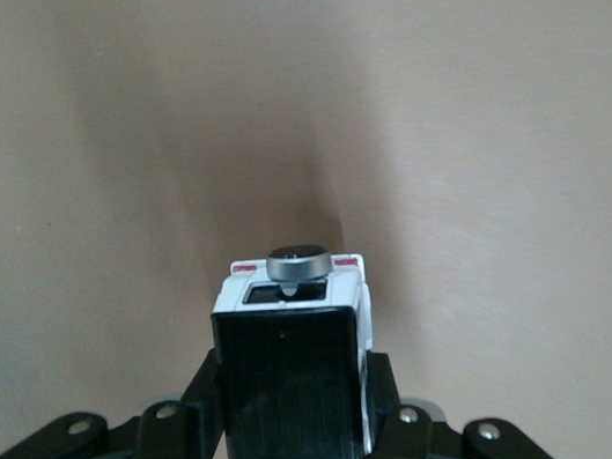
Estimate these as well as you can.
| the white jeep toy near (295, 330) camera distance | 137 mm |
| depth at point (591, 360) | 196 mm |
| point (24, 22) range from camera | 201 mm |
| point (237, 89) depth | 196 mm |
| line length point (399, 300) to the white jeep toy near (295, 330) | 79 mm |
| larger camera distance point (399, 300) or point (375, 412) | Point (399, 300) |
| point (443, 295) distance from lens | 199 mm |
